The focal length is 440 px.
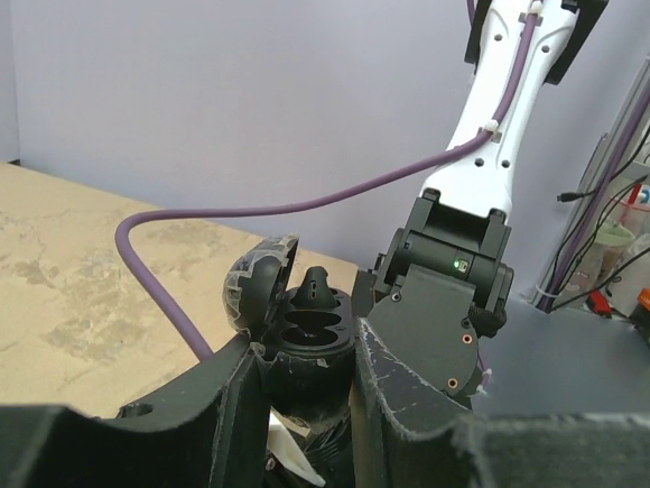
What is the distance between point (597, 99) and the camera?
653mm

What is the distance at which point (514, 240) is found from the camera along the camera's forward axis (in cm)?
75.7

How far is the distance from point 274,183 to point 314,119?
0.14m

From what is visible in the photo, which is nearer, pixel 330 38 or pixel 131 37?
pixel 330 38

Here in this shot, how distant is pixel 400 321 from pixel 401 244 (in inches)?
3.59

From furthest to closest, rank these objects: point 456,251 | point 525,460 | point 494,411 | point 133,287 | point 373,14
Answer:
point 373,14
point 133,287
point 494,411
point 456,251
point 525,460

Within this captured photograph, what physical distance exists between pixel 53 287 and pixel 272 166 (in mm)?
399

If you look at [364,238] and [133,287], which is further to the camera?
[364,238]

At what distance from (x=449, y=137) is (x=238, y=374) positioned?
68.8 centimetres

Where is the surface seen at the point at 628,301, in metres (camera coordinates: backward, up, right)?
(-0.793, -0.107, 0.567)

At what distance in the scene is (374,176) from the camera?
75.9 cm

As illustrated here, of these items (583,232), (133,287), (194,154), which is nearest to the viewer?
(133,287)

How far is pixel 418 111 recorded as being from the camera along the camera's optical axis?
0.71 meters

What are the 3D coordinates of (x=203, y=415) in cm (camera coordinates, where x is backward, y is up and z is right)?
(-6.6, -2.6, -1.9)

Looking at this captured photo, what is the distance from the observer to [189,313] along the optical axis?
21.08 inches

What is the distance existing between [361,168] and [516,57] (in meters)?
0.46

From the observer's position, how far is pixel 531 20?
31.0 centimetres

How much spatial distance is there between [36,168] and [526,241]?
0.95 metres

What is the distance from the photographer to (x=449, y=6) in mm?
645

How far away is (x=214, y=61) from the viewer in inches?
29.07

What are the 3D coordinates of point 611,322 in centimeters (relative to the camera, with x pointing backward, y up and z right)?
(-77.7, -14.4, 52.4)

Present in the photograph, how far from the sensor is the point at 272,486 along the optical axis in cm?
23.1

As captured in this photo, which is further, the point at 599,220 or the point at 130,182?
the point at 130,182
